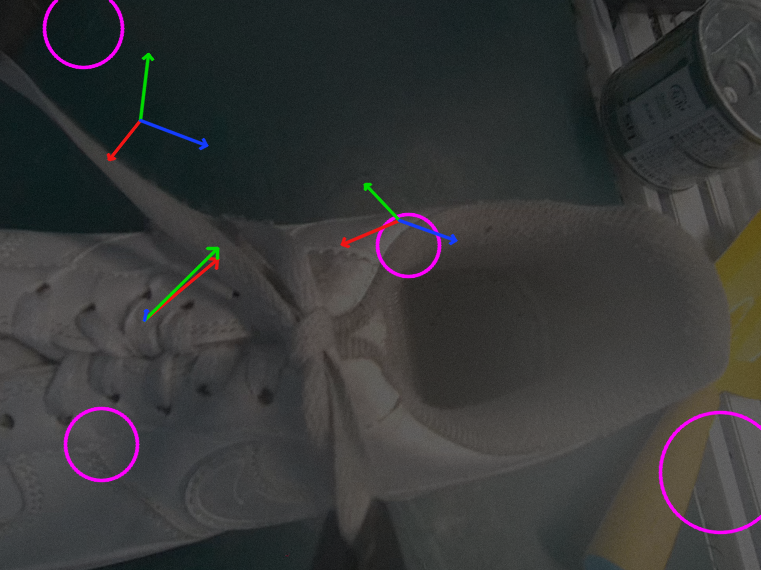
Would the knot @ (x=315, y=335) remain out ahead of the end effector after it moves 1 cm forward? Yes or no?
yes
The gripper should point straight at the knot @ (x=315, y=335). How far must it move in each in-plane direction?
0.7 cm to the left, 1.7 cm up
